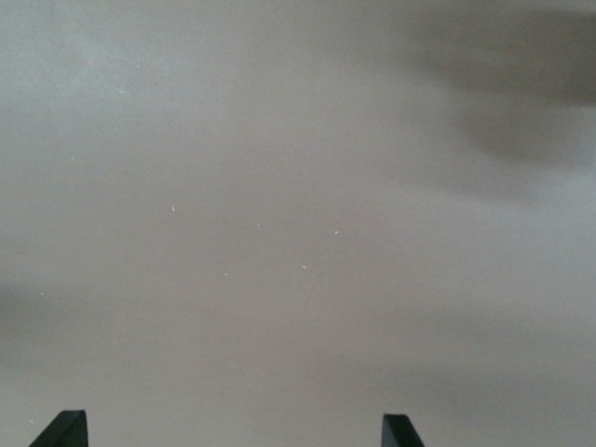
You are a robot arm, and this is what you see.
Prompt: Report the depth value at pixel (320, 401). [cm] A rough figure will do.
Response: 62

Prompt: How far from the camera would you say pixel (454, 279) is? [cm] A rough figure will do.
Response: 60

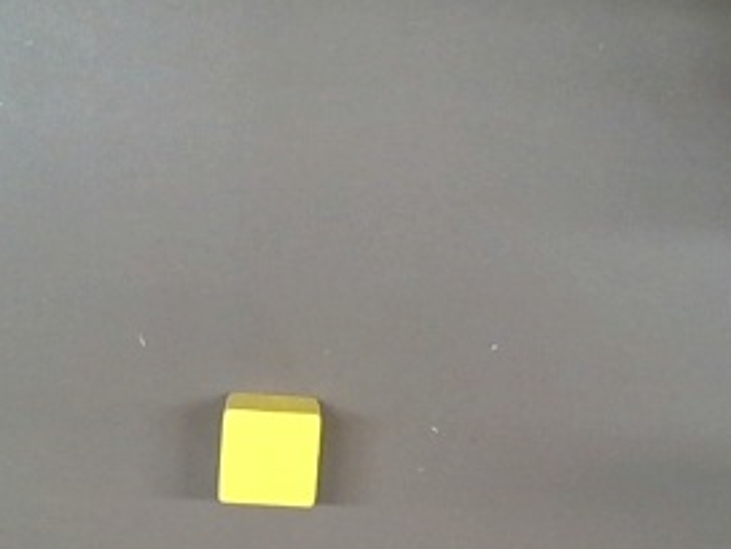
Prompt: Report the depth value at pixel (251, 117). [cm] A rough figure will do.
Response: 56

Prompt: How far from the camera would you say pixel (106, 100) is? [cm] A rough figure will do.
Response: 56

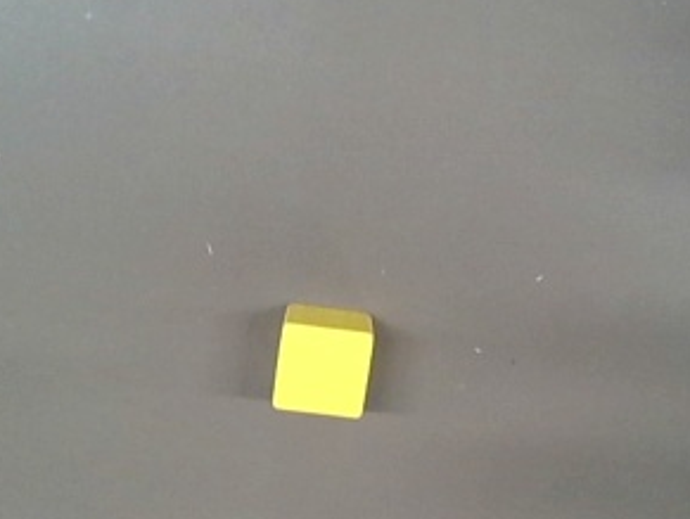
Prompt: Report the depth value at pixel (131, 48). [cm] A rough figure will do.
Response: 52

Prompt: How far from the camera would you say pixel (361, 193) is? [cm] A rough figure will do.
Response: 53

